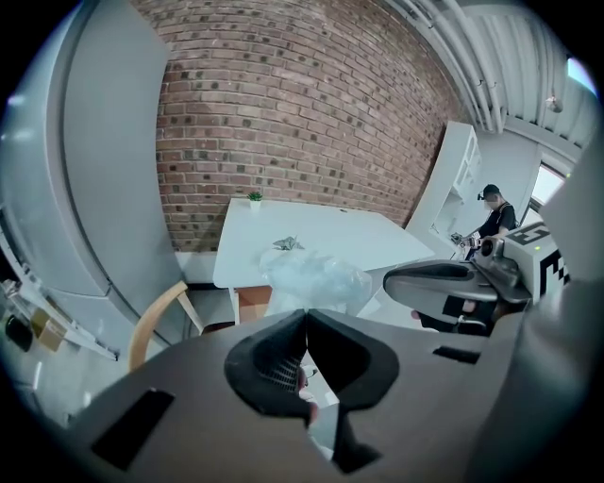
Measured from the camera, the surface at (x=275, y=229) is 57 centimeters away.
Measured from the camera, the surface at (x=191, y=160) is 56 centimeters away.
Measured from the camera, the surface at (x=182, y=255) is 83 centimeters away.
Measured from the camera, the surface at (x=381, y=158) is 92 centimeters away.
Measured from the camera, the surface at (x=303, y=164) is 79 centimeters away.
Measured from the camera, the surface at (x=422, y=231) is 130 centimeters away.
